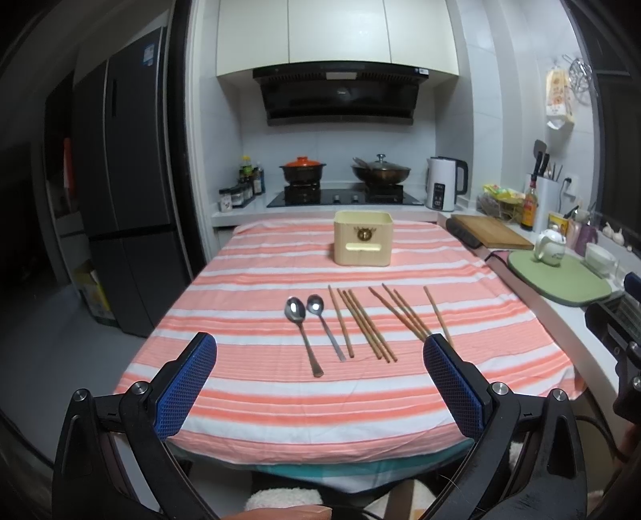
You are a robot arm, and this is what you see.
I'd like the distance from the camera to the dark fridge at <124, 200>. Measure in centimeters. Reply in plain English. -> It's roughly 96.4 centimeters from the lens.
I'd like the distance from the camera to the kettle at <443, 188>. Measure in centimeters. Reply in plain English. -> It's roughly 94.7 centimeters from the lens.
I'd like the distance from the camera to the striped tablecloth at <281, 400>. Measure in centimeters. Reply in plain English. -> It's roughly 31.3 centimeters from the lens.
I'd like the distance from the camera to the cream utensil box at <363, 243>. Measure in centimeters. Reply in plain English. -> It's roughly 65.4 centimeters from the lens.
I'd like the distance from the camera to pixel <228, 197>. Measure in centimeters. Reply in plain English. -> It's roughly 107.6 centimeters from the lens.
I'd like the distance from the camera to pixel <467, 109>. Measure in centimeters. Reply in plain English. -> It's roughly 88.7 centimeters from the lens.
